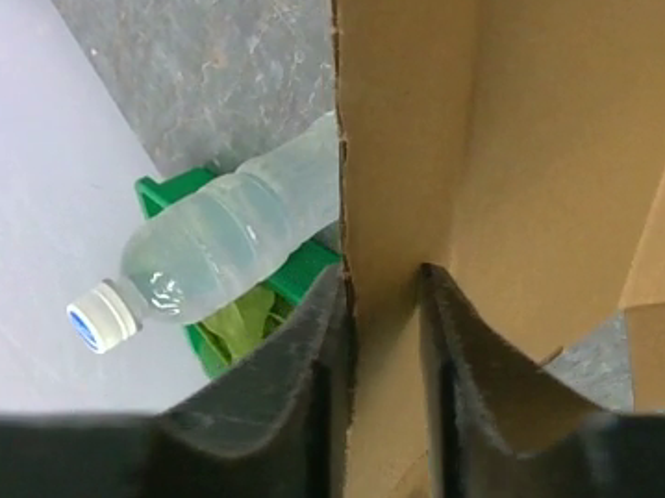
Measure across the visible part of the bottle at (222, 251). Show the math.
True span: about 6.0 cm
Opposite edges: (189, 197), (246, 290)
Apparent span = sqrt((246 - 189)^2 + (290 - 197)^2) = 109 px
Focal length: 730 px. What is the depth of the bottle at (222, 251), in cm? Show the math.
Distance from the camera = focal length * true span / apparent span = 730 * 6.0 / 109 = 40.2 cm
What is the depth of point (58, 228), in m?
0.774
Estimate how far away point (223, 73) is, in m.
0.571
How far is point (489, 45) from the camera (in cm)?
14.9
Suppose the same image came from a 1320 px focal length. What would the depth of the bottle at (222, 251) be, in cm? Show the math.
Distance from the camera = focal length * true span / apparent span = 1320 * 6.0 / 109 = 72.7 cm
